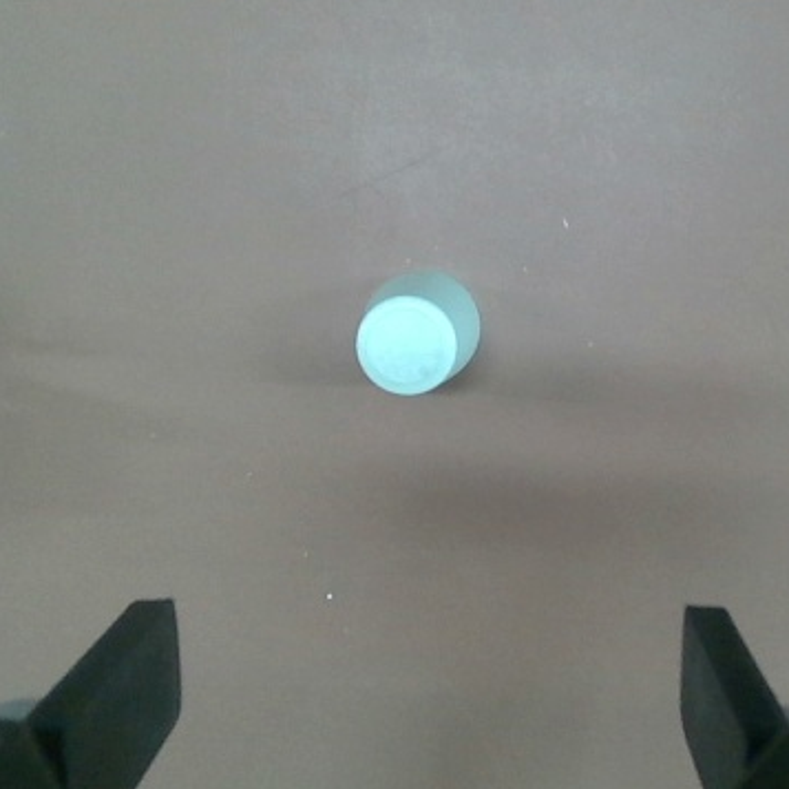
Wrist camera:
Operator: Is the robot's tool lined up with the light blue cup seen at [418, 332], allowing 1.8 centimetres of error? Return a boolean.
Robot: false
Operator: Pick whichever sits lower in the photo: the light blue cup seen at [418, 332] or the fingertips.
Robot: the fingertips
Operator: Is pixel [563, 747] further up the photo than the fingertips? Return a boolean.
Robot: false
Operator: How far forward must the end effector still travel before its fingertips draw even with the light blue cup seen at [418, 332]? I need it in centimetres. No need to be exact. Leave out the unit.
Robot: 32
